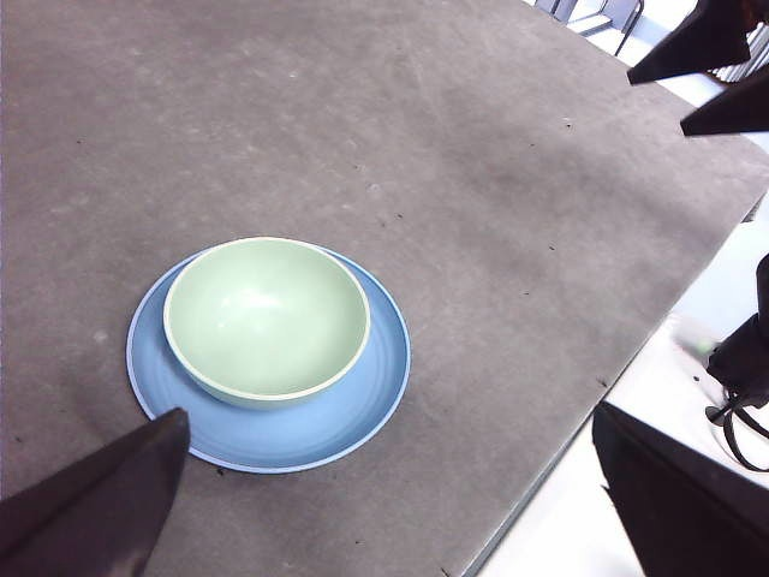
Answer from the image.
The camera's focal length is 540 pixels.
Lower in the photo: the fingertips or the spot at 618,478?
the spot at 618,478
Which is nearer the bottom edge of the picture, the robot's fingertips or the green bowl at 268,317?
the robot's fingertips
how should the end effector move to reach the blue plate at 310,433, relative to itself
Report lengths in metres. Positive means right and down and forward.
-0.059, 0.158, 0.218
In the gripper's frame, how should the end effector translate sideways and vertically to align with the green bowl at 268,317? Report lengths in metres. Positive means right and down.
-0.101, 0.102
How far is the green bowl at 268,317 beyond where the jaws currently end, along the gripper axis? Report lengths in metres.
0.293
